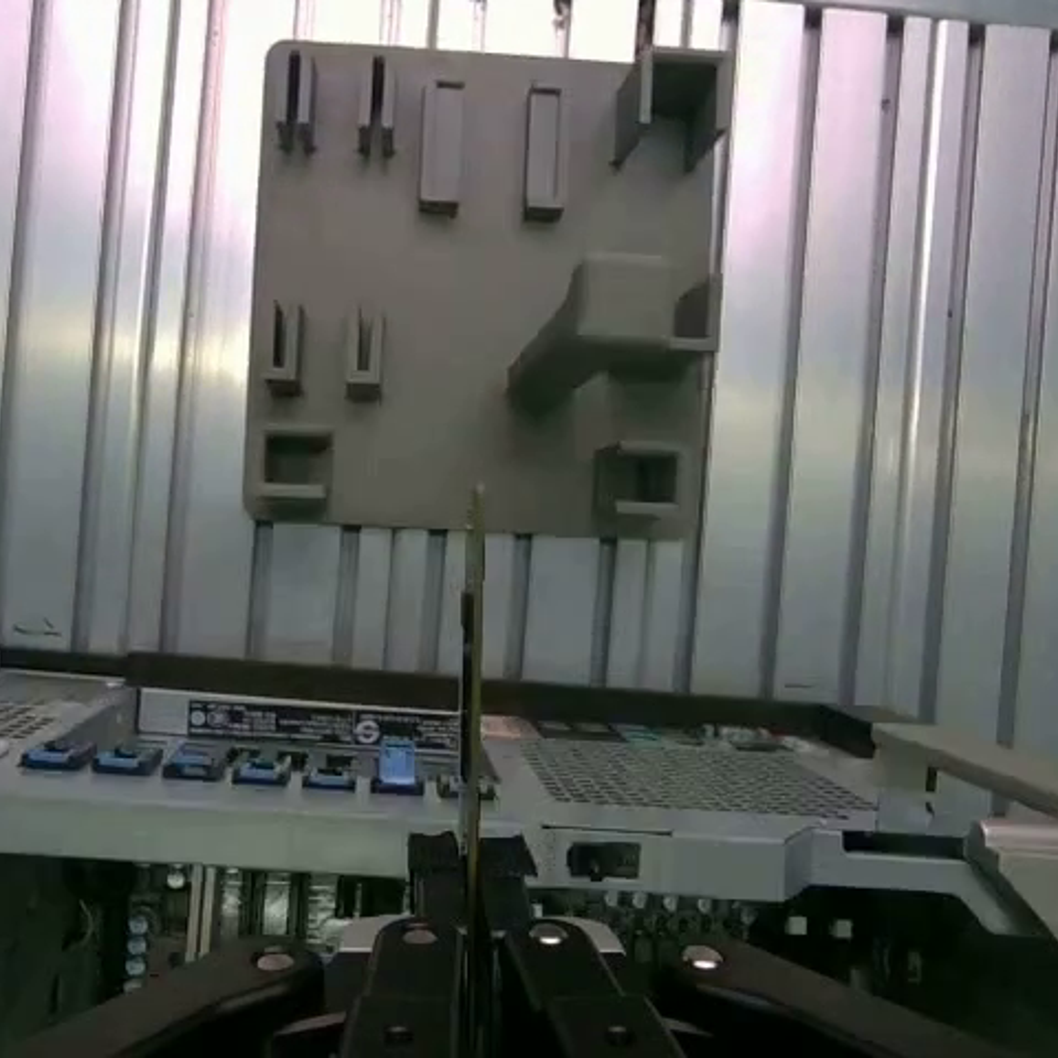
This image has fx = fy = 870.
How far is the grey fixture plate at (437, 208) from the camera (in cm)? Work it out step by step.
Physical size ≈ 19.9 cm
Edge pixels: (256, 274), (716, 297)
Size in pixels = √((716 - 256)² + (297 - 274)²) = 461 px
Distance from the camera = focal length × physical size / size in pixels = 870 × 19.9 / 461 = 37.6 cm
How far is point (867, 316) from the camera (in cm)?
40.8
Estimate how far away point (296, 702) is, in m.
0.380
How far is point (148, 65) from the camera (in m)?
0.397
